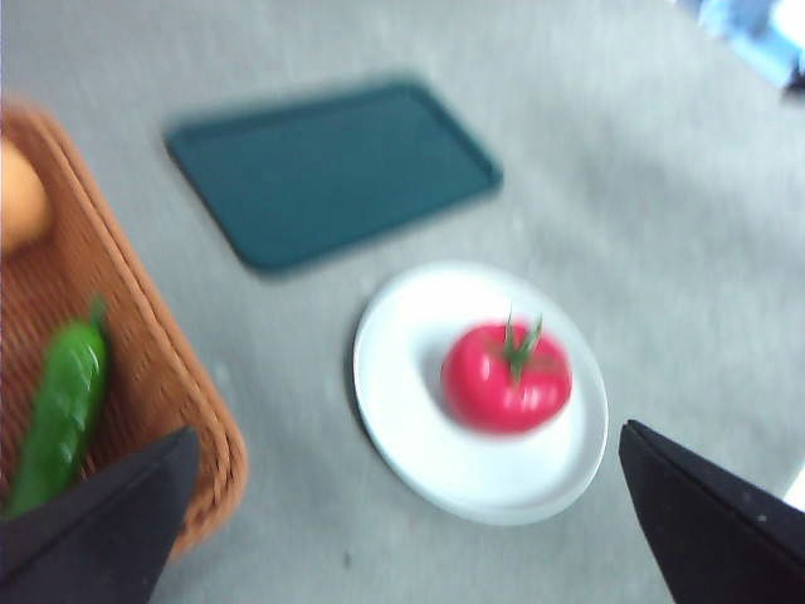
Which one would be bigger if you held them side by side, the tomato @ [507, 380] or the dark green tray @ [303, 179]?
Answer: The dark green tray.
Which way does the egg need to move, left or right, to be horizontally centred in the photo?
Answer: Right.
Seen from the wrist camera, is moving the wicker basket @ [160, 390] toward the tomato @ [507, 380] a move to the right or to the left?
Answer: Right.
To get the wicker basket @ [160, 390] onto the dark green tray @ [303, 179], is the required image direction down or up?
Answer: Up.
